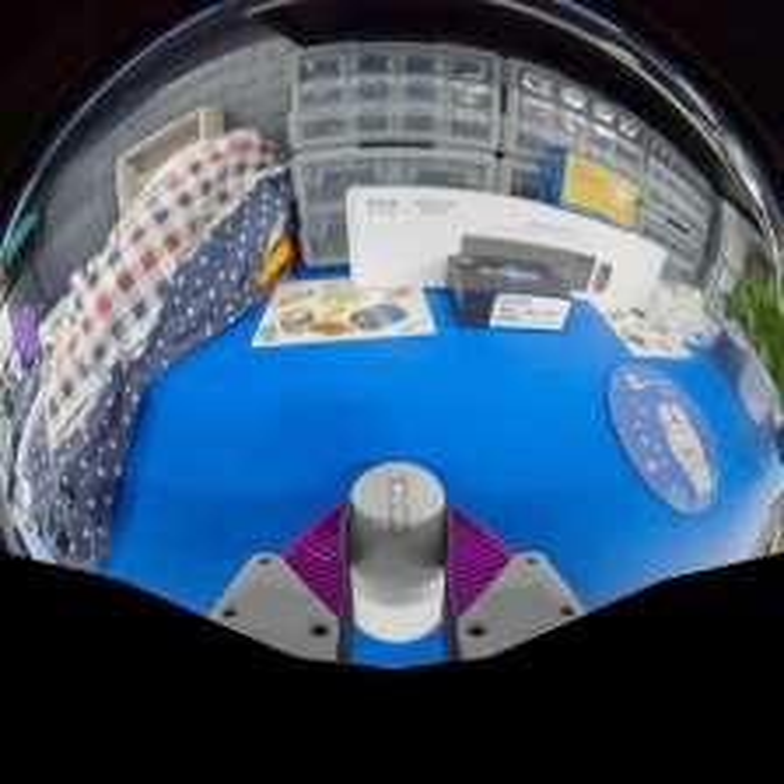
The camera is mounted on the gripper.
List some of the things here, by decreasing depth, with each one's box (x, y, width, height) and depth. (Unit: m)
1. sticker sheet: [252, 280, 186, 66]; 0.366 m
2. sticker sheet: [595, 301, 98, 59]; 0.352 m
3. gray plastic drawer cabinet: [290, 147, 207, 119]; 0.334 m
4. gray plastic drawer cabinet: [497, 158, 45, 42]; 0.324 m
5. black box: [448, 256, 122, 76]; 0.305 m
6. blue and yellow box: [542, 147, 95, 81]; 0.270 m

